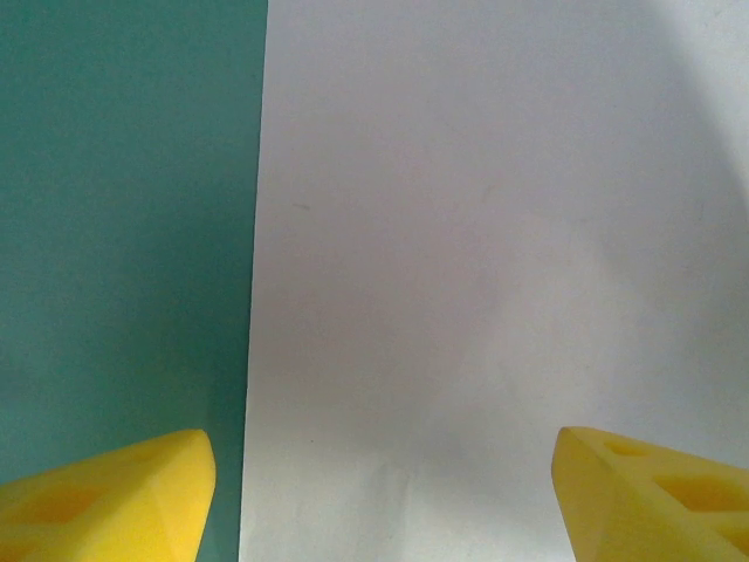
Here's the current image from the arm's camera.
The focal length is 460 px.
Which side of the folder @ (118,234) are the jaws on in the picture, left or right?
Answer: right
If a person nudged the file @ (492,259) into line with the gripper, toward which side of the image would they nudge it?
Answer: left
